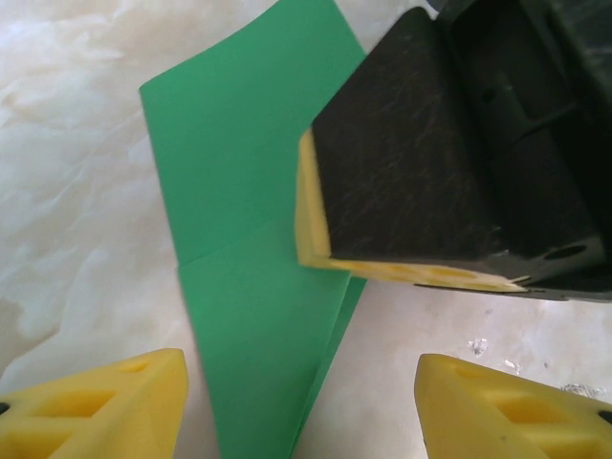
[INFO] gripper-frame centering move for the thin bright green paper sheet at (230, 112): 3.4cm to the left, 4.5cm up
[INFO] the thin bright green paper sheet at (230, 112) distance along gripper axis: 11.6cm
